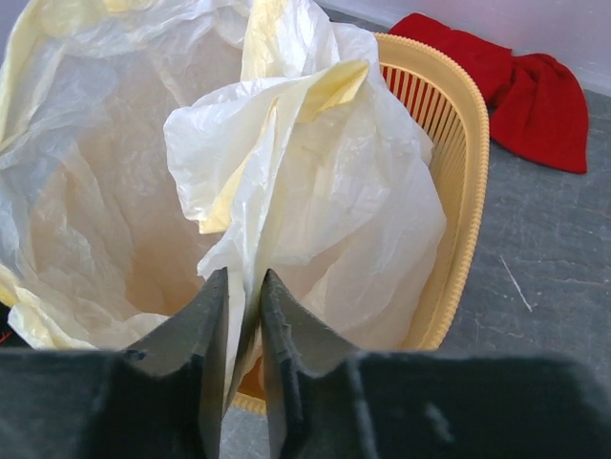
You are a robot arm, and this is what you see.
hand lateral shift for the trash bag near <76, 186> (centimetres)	left: 10
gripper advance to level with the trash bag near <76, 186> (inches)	4
